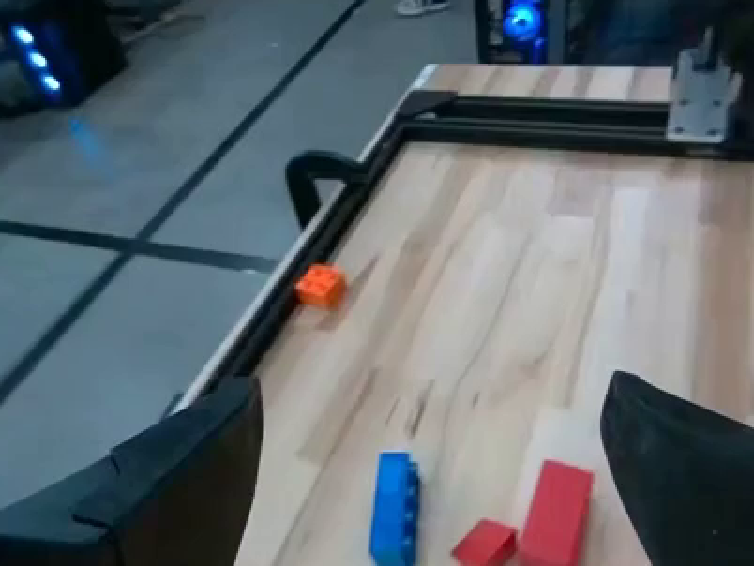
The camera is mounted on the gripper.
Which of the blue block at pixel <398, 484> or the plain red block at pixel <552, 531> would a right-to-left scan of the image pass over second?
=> The blue block
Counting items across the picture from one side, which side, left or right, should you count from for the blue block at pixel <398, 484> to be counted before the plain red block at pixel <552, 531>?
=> Left
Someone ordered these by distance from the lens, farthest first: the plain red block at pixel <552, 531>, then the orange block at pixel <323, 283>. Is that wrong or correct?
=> Wrong
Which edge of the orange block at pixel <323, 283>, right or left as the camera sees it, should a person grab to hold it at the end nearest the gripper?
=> Right
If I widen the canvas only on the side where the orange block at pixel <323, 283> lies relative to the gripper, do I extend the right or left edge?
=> Left
